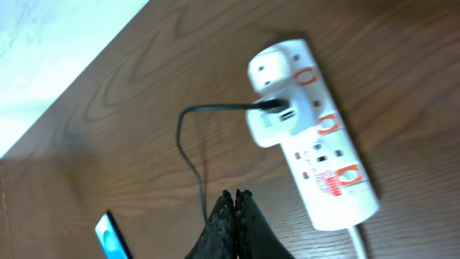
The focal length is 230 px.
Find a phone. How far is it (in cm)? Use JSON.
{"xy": [106, 229], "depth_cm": 49.9}
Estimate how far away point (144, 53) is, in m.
0.423
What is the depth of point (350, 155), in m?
0.228
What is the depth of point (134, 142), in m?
0.446
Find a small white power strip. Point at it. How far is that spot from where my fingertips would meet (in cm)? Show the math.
Where the fingertips would meet: pixel (227, 214), depth ≈ 9.5 cm
Small white power strip: pixel (304, 126), depth ≈ 22.0 cm
Ahead = object depth - fingertip depth = 22.0 - 9.5 = 12.5 cm
Right of the fingertips ≈ 7.2 cm
Down from the fingertips ≈ -3.6 cm
Total distance = √(ahead² + right² + down²) = √(12.5² + 7.2² + (-3.6)²) = 14.9 cm
